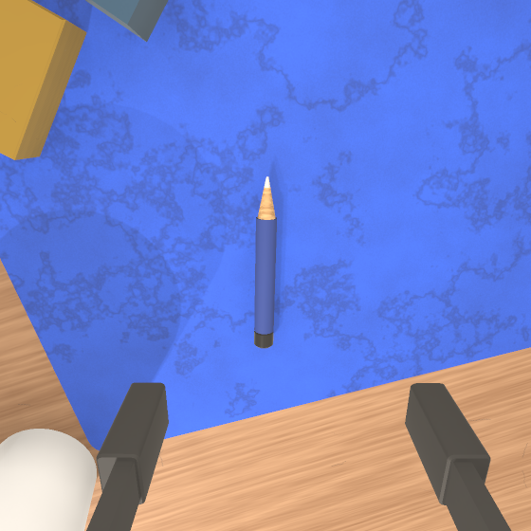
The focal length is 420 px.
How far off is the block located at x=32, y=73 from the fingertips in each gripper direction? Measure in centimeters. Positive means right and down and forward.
-9.9, -8.6, 9.4
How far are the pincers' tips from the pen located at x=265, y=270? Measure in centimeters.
11.0
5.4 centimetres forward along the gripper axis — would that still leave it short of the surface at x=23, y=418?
Yes
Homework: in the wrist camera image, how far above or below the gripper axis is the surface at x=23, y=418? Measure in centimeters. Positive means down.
10.0
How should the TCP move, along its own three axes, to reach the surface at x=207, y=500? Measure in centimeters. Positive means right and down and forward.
-4.4, 16.9, 11.3
